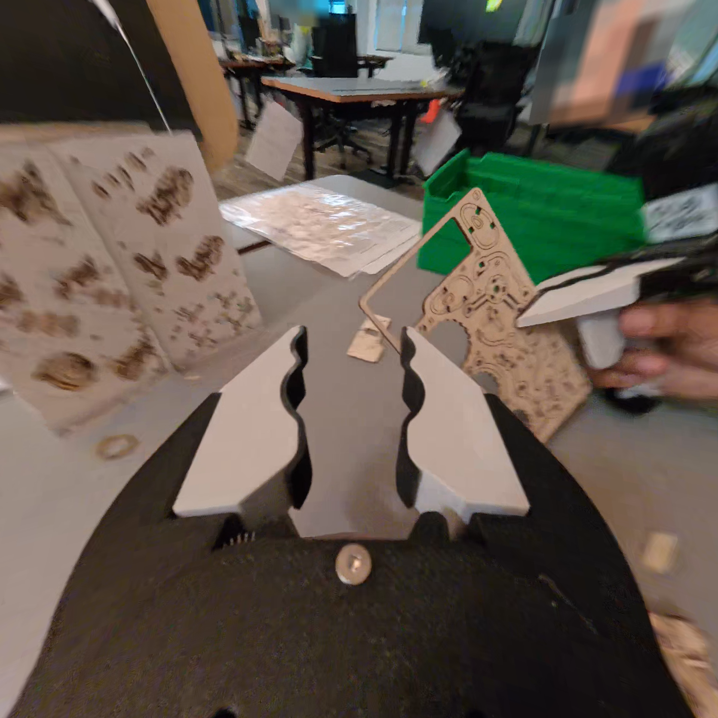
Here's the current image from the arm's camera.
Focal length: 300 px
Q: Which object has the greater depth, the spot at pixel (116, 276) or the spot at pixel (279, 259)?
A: It's the spot at pixel (279, 259).
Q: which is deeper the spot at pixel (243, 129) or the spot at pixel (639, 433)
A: Farther: the spot at pixel (243, 129)
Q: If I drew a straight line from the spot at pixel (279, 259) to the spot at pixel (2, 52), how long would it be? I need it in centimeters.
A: They're about 25.3 cm apart.
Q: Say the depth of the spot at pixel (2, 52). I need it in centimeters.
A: I'd say 16.8 cm.
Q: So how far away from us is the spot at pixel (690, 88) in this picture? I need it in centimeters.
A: Depth: 97.6 cm.
